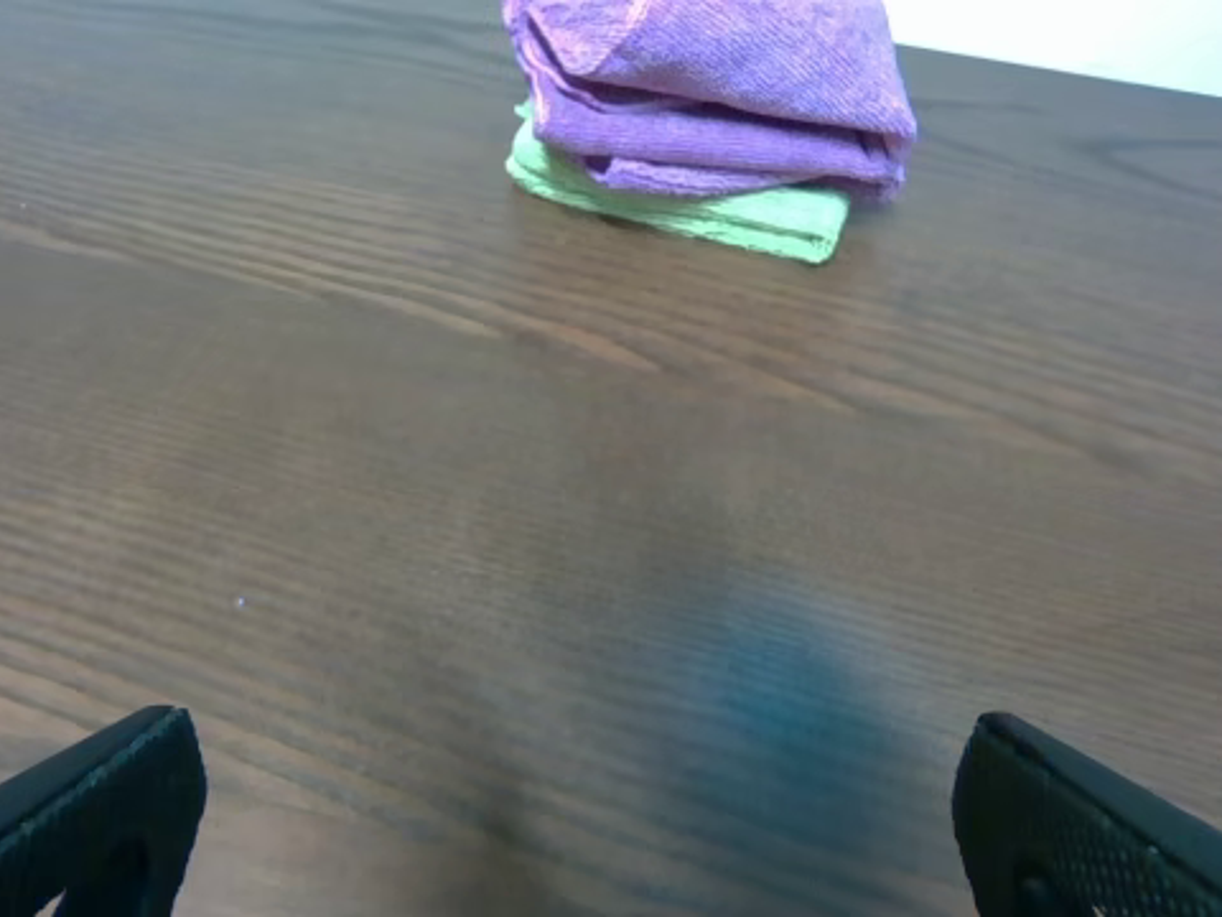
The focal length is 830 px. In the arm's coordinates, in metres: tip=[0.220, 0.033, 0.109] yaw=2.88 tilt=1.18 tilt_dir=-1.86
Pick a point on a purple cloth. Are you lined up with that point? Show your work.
Purple cloth: pixel (709, 98)
Where the gripper would land, going straight down: below the picture
Gap right in the picture ≈ 0.057 m
Gap up in the picture ≈ 0.276 m
Picture right, in the arm's axes = (cos(yaw), sin(yaw)) = (cos(2.88), sin(2.88)) = (-0.966, 0.259)
Picture up, in the arm's axes = (-sin(yaw), cos(yaw)) = (-0.259, -0.966)
Move = gap right × picture right + gap up × picture up = 0.057 × (-0.966, 0.259) + 0.276 × (-0.259, -0.966) = (-0.127, -0.252) m
Target = tip + move = (0.220, 0.033) + (-0.127, -0.252) = (0.093, -0.219) m
Distance to move = √((-0.127)² + (-0.252)²) = 0.282 m
Lined up (within 0.02 m)? 0.282 ≥ 0.02, so no
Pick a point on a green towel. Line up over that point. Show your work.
Green towel: pixel (782, 220)
Where the gripper would land, going straight down: below the picture
Gap right in the picture ≈ 0.098 m
Gap up in the picture ≈ 0.273 m
Picture right, in the arm's axes = (cos(yaw), sin(yaw)) = (cos(2.88), sin(2.88)) = (-0.966, 0.259)
Picture up, in the arm's axes = (-sin(yaw), cos(yaw)) = (-0.259, -0.966)
Move = gap right × picture right + gap up × picture up = 0.098 × (-0.966, 0.259) + 0.273 × (-0.259, -0.966) = (-0.165, -0.238) m
Target = tip + move = (0.220, 0.033) + (-0.165, -0.238) = (0.055, -0.205) m
Distance to move = √((-0.165)² + (-0.238)²) = 0.290 m
Lined up already (within 0.02 m)? 0.290 ≥ 0.02, so no
